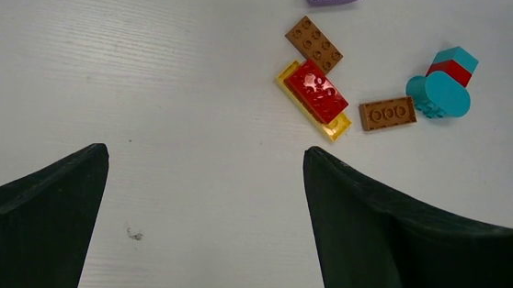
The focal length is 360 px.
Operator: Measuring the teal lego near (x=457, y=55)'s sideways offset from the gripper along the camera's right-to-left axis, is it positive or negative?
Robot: Negative
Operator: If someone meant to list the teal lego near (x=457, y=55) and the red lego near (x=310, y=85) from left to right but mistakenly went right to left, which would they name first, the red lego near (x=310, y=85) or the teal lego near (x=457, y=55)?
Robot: The teal lego
